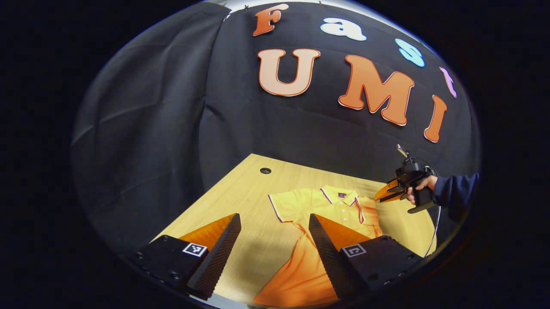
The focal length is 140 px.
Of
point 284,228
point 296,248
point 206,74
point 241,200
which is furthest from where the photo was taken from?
point 206,74

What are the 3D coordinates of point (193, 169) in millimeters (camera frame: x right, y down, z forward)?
(-468, 82, 686)

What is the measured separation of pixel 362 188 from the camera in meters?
0.588

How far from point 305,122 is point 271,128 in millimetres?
186

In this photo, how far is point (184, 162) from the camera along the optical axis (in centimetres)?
61.7

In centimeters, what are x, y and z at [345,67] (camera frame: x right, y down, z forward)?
(32.7, -47.8, 44.6)

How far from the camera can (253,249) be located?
26.5 centimetres

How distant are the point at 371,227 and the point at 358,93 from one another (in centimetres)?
63.8

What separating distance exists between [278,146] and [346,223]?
1.828 feet

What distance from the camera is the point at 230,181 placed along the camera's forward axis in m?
0.545

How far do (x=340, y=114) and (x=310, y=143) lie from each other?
229 millimetres

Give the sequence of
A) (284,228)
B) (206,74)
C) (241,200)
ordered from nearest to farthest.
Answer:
(284,228), (241,200), (206,74)

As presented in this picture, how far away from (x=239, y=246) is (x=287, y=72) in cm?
80.3

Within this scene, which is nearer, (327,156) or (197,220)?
(197,220)

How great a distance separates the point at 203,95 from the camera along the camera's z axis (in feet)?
1.942

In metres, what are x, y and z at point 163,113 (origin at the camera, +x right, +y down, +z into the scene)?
(-0.498, -0.224, 0.433)

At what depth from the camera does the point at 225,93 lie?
636mm

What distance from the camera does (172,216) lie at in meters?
0.574

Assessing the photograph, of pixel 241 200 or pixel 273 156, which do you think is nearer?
pixel 241 200

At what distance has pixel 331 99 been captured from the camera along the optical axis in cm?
55.6

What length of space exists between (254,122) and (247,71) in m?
0.340

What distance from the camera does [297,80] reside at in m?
0.565

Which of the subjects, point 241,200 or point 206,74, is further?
point 206,74
